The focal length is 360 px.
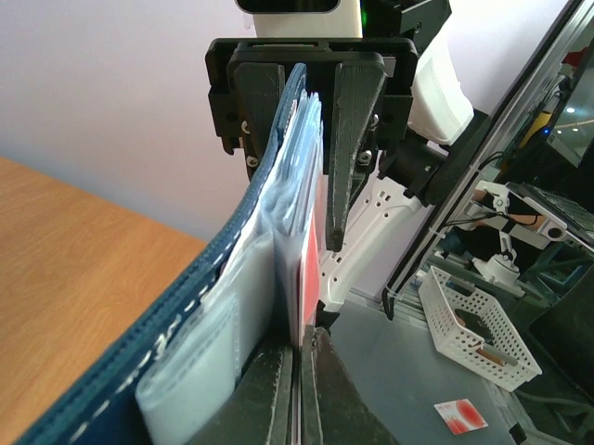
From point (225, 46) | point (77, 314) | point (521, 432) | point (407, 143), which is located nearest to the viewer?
point (225, 46)

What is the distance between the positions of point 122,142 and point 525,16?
0.795 metres

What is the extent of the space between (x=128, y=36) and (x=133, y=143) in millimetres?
199

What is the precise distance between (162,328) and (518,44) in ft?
2.644

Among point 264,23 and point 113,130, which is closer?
point 264,23

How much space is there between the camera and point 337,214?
0.134 m

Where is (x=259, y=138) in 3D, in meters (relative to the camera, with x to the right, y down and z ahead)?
(-0.014, -0.033, 0.147)

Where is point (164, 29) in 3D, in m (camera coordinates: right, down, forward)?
(-0.237, -0.349, 0.660)

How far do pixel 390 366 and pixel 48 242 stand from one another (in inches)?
25.18

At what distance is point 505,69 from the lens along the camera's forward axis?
67.0 centimetres

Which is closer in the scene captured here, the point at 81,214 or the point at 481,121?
the point at 481,121

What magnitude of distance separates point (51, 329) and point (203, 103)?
464 mm

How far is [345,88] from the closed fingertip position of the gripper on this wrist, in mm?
107

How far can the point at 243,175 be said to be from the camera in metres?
0.764

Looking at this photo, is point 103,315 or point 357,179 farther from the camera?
point 103,315

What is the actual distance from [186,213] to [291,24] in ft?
2.195

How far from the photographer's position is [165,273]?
64.7cm

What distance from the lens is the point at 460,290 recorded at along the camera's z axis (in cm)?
102.1

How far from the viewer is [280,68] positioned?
0.518 feet

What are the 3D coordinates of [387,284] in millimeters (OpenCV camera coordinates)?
(222, 153, 862)

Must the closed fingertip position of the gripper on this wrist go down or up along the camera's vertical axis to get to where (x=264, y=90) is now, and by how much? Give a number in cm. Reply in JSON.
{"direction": "up", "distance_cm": 8.9}

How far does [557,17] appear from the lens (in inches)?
25.07

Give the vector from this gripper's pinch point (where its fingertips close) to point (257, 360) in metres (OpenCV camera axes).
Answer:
(-0.008, -0.005, -0.021)

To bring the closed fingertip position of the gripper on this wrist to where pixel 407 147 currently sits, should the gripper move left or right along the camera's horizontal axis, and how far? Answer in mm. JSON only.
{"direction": "right", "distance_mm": 146}

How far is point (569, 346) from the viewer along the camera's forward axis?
1.754 metres

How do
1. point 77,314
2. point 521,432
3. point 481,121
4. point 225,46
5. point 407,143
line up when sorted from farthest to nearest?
1. point 521,432
2. point 77,314
3. point 407,143
4. point 481,121
5. point 225,46

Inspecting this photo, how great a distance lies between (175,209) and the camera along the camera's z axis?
0.794m
